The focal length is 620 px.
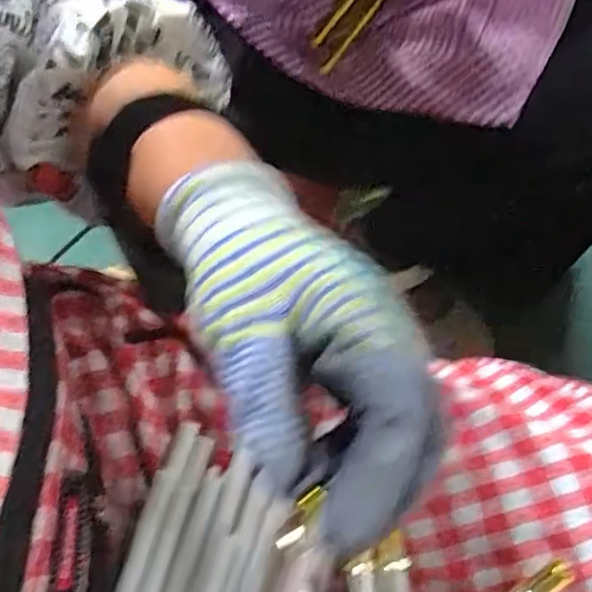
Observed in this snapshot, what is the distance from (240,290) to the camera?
215mm

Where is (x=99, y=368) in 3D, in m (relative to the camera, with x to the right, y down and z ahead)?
(-0.100, 0.037, 0.331)

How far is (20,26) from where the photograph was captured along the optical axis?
11.61 inches

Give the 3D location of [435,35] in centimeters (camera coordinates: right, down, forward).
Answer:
(9.9, -18.1, 42.1)

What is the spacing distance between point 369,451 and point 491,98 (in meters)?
0.302

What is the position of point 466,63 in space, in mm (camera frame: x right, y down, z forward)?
(117, -157, 407)

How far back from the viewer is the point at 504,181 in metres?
0.506

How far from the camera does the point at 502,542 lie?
0.275m

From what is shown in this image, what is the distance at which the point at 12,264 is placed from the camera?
0.241 m

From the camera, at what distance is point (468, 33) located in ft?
1.321

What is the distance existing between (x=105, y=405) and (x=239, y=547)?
0.097m

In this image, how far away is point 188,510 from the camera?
30.4 cm

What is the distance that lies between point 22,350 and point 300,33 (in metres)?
0.330

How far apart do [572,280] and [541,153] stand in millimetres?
297

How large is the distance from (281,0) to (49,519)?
0.383 m

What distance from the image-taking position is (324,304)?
0.204 meters

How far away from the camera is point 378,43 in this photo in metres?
0.444
